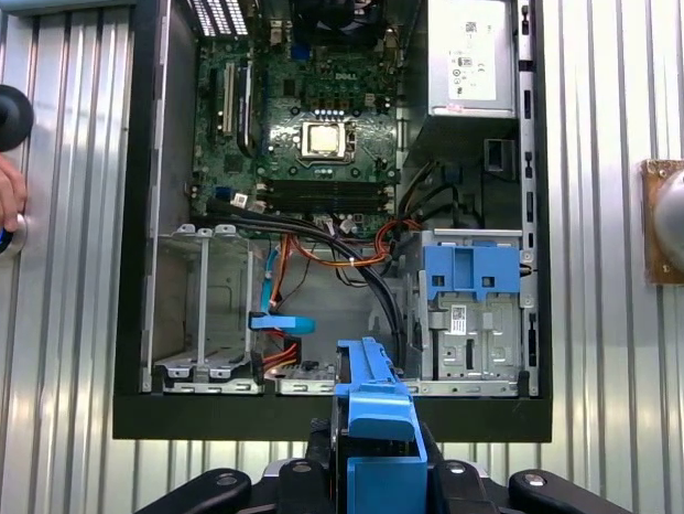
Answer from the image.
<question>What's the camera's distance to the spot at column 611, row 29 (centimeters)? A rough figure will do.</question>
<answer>Close to 57 cm.</answer>
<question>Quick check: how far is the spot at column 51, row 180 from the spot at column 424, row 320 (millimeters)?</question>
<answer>Best guess: 485 mm.</answer>
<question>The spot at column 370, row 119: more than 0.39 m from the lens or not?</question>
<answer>Yes</answer>
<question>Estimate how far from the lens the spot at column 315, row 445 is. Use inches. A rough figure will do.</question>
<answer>Maybe 5 in.</answer>
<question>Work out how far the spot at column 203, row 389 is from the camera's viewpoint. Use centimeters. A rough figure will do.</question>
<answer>Looks like 35 cm.</answer>
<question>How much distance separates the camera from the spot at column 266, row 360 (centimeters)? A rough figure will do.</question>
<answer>The spot at column 266, row 360 sits about 35 cm away.</answer>
